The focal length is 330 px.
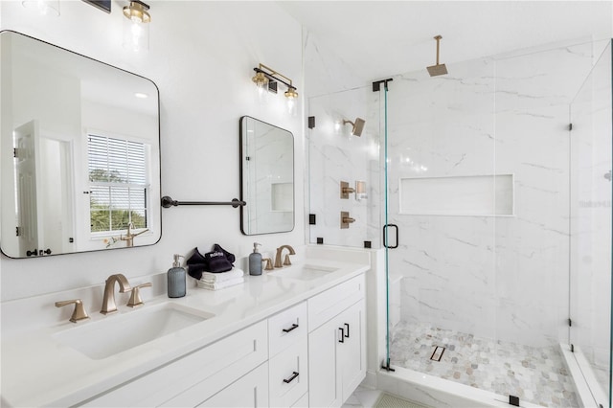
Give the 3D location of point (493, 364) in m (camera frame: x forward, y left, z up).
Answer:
(2.25, -1.30, -1.11)

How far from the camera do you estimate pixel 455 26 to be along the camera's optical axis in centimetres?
245

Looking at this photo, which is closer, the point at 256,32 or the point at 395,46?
the point at 256,32

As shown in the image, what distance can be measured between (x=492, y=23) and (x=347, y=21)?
108 cm

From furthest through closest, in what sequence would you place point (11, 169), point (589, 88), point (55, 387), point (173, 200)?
point (589, 88) → point (173, 200) → point (11, 169) → point (55, 387)

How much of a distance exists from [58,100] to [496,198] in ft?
9.27

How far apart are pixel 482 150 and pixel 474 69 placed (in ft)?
2.23

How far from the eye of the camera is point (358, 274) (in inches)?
82.4

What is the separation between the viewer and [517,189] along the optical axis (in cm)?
254

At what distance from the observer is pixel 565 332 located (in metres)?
2.25

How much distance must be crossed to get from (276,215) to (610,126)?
183 centimetres

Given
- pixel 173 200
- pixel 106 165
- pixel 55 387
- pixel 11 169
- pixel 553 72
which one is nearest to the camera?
pixel 55 387

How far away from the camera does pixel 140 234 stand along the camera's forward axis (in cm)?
139

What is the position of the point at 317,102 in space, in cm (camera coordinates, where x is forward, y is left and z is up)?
(260, -9, 81)

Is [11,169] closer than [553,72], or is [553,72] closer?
[11,169]

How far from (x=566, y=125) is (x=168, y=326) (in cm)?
278

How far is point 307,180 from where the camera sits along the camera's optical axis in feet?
8.41

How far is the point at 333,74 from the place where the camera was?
114 inches

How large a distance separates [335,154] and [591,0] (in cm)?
195

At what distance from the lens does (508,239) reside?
8.14ft

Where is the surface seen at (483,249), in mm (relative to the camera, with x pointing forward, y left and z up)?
(2613, -1419, -365)

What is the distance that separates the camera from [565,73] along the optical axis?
2.44 meters

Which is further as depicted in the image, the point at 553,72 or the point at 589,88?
the point at 553,72
